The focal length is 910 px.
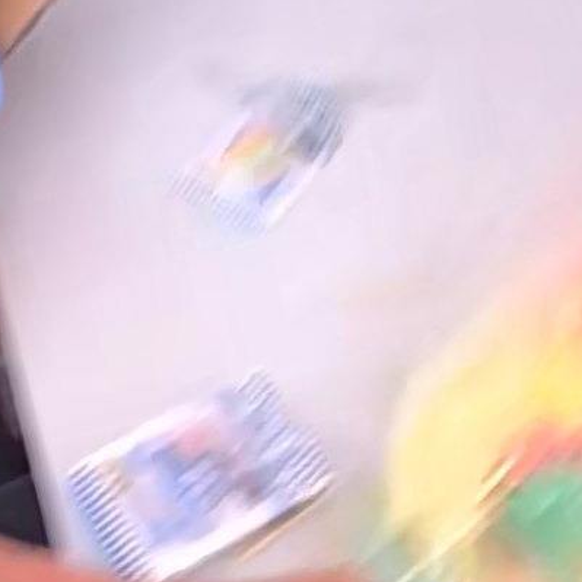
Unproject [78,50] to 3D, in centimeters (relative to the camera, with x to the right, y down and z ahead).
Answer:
(-33.4, -37.4, 141.2)

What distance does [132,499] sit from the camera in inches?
16.95

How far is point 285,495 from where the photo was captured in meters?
0.442

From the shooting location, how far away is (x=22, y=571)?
0.296 meters

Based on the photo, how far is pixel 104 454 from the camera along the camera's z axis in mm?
438

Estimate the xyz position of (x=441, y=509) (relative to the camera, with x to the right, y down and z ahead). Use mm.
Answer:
(68, 101, 427)

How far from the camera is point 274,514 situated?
1.435 feet

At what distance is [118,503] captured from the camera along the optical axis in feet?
1.408

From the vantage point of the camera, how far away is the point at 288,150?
56.7cm

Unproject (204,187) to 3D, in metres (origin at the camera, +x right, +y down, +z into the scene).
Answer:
(-0.053, -0.062, 0.553)

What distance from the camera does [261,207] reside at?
55.1cm

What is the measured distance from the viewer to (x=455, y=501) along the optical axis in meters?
0.429
